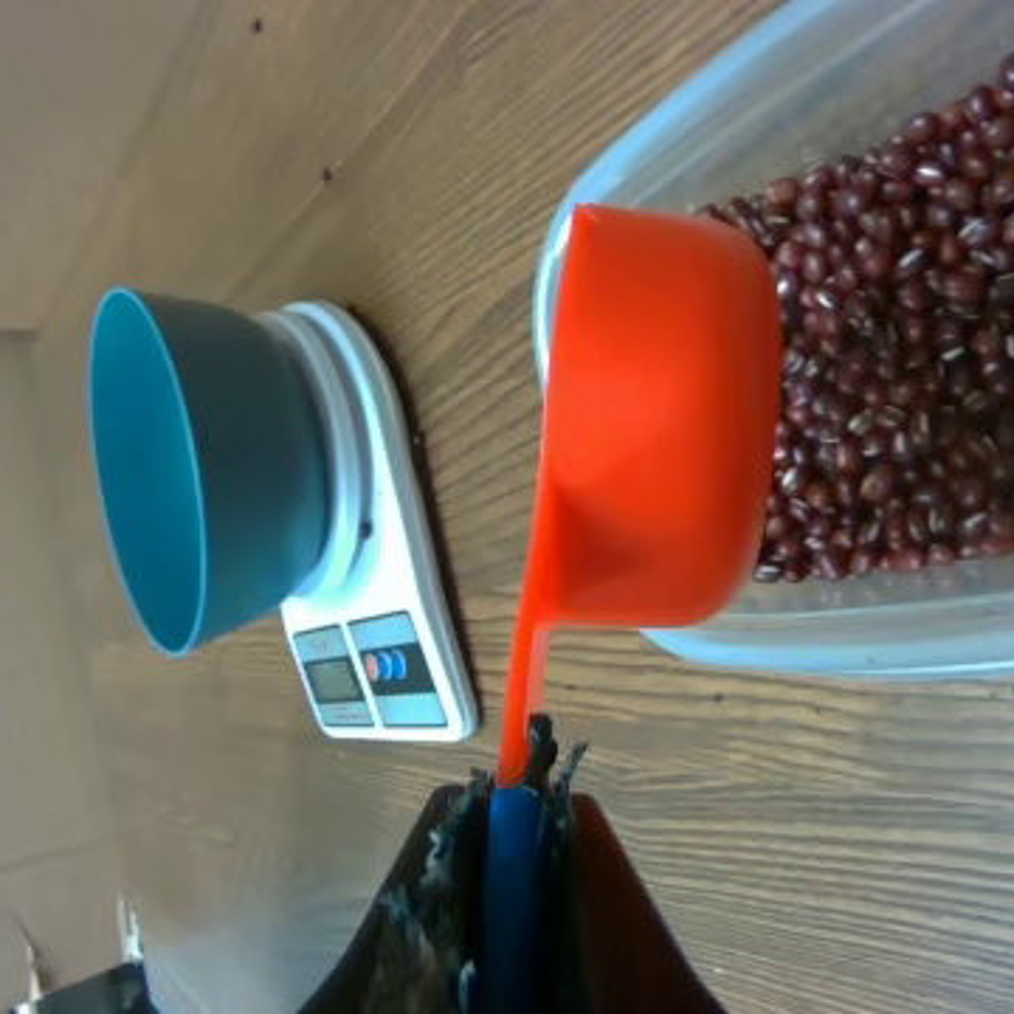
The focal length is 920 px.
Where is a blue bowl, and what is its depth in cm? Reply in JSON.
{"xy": [207, 423], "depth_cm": 35.2}
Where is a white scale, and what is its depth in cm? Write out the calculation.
Position in the image: (370, 629)
Edge pixels: (291, 304), (397, 739)
Size in pixels = √((397 - 291)² + (739 - 304)²) = 448 px
Actual size ≈ 21.4 cm
Distance from the camera = focal length × actual size / size in pixels = 920 × 21.4 / 448 = 43.9 cm
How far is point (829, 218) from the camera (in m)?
0.199
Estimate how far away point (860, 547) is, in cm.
20.0
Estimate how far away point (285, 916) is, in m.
0.653
